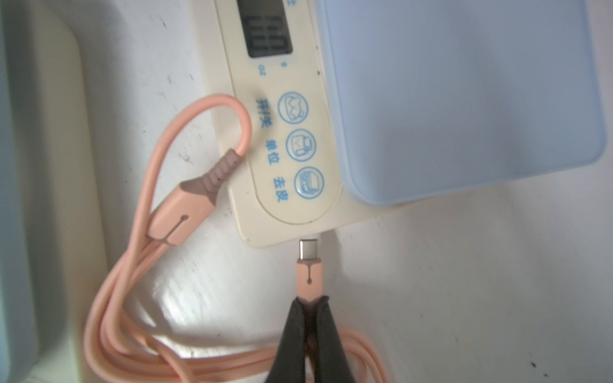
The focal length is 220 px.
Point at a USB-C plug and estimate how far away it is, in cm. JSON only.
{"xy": [308, 265], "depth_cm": 8.5}
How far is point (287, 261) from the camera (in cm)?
10.4
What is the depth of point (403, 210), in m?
0.117
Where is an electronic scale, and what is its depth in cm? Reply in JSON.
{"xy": [288, 159], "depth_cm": 9.3}
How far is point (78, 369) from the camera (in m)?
0.070
